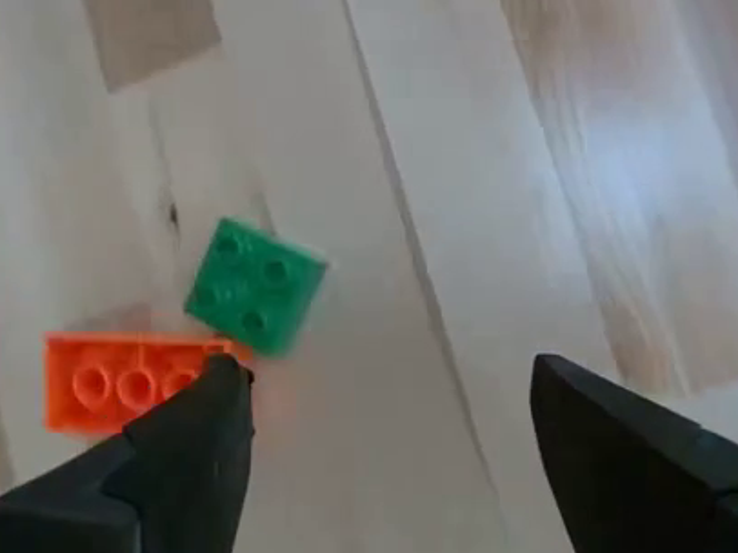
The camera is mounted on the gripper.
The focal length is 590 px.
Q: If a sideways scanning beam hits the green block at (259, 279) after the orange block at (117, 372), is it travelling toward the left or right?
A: right
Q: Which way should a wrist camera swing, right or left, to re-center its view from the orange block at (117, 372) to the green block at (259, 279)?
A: right
